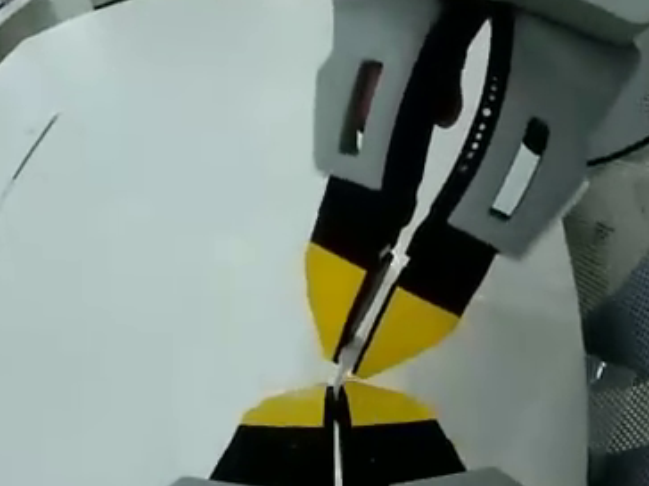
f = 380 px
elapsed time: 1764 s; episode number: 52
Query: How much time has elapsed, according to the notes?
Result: 1764 s
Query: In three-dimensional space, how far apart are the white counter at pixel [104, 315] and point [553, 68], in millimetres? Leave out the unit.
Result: 292
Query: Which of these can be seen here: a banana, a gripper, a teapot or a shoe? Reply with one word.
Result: Gripper
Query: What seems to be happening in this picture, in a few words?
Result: Two grippers meeting, perhaps passing something thin
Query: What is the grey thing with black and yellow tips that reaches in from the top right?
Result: It looks like a robot gripper with two fingers.
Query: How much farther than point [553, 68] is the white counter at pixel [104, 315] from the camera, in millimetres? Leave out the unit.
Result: 175
